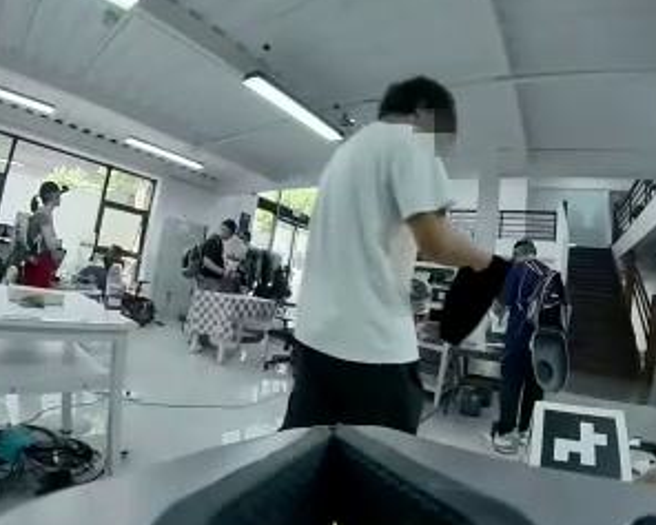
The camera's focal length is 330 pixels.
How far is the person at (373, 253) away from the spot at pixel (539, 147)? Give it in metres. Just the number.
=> 3.34
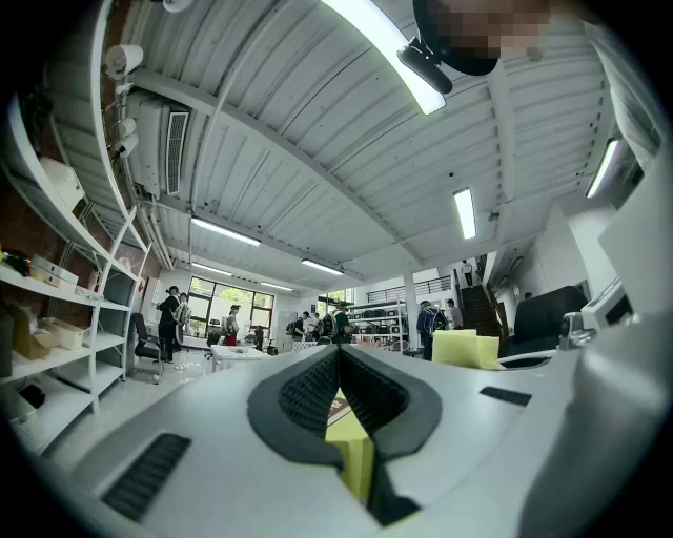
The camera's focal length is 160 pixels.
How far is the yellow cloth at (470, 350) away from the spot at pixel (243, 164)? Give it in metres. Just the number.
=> 2.28
